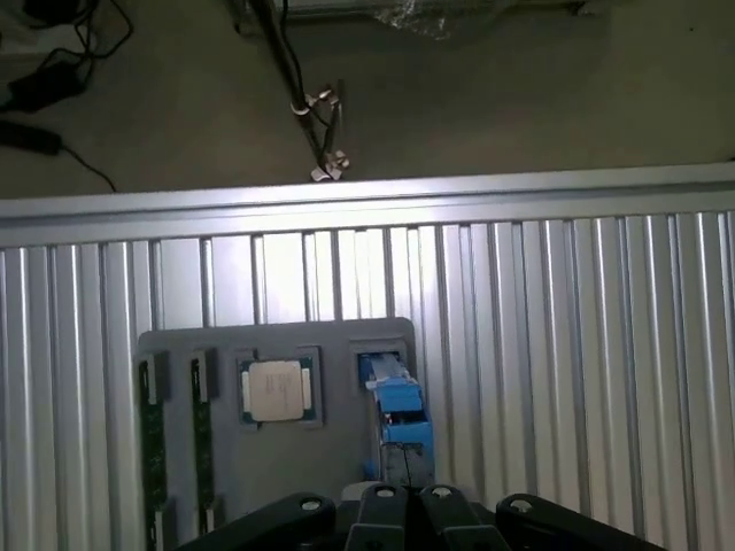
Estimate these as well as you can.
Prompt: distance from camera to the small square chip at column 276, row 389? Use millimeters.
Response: ~317 mm

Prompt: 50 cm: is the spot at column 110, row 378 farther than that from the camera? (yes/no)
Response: No

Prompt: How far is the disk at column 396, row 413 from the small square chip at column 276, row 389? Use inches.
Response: ~6.1 in

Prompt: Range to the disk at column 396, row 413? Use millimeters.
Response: ~184 mm

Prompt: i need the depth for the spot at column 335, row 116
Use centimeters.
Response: ~112.3 cm

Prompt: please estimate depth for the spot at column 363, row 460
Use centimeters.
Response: ~33.0 cm

